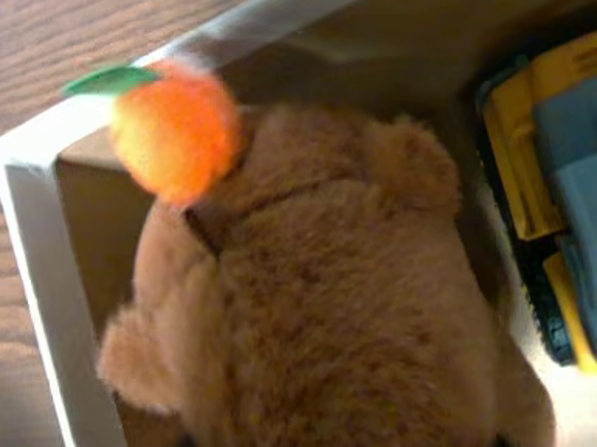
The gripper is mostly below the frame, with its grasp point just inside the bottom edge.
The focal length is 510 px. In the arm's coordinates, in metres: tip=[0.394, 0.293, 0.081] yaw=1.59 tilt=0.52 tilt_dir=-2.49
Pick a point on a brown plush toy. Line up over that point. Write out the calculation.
Brown plush toy: pixel (334, 339)
Going straight down, the gripper lands at: (341, 443)
Offset right in the picture ≈ 0.005 m
Offset up in the picture ≈ 0.024 m
Picture right, in the arm's axes = (cos(yaw), sin(yaw)) = (cos(1.59), sin(1.59)) = (-0.019, 1.000)
Picture up, in the arm's axes = (-sin(yaw), cos(yaw)) = (-1.000, -0.019)
Move = offset right × picture right + offset up × picture up = 0.005 × (-0.019, 1.000) + 0.024 × (-1.000, -0.019) = (-0.024, 0.005) m
New position = tip + move = (0.394, 0.293) + (-0.024, 0.005) = (0.370, 0.298) m
Distance to move = √((-0.024)² + 0.005²) = 0.025 m
Lined up already (within 0.02 m)? 0.025 ≥ 0.02, so no
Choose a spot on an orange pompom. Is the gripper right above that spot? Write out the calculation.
Orange pompom: pixel (174, 129)
Going straight down, the gripper lands at: (341, 443)
Offset right in the picture ≈ -0.023 m
Offset up in the picture ≈ 0.056 m
Picture right, in the arm's axes = (cos(yaw), sin(yaw)) = (cos(1.59), sin(1.59)) = (-0.019, 1.000)
Picture up, in the arm's axes = (-sin(yaw), cos(yaw)) = (-1.000, -0.019)
Move = offset right × picture right + offset up × picture up = -0.023 × (-0.019, 1.000) + 0.056 × (-1.000, -0.019) = (-0.056, -0.024) m
New position = tip + move = (0.394, 0.293) + (-0.056, -0.024) = (0.338, 0.269) m
Distance to move = √((-0.056)² + (-0.024)²) = 0.061 m
Lined up (within 0.02 m)? 0.061 ≥ 0.02, so no
